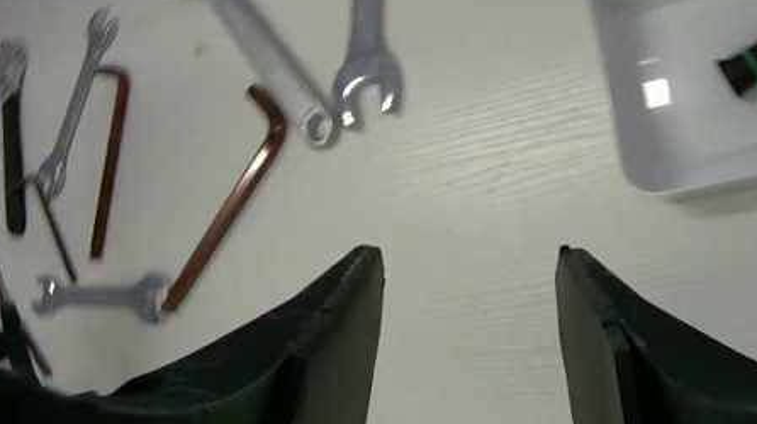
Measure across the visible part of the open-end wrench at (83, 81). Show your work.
Physical size ~ 17.2 cm
Edge pixels: (45, 194), (109, 9)
Size in the image = sqrt((109 - 45)**2 + (194 - 9)**2) = 196 px
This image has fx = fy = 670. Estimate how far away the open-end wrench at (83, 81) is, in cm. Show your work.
Depth = focal length * physical size / size in the image = 670 * 17.2 / 196 = 58.8 cm
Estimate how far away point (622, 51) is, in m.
0.329
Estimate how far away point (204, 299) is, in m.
0.471
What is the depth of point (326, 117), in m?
0.425
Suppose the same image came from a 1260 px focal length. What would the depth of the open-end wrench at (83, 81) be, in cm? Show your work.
Depth = focal length * physical size / size in the image = 1260 * 17.2 / 196 = 110.6 cm
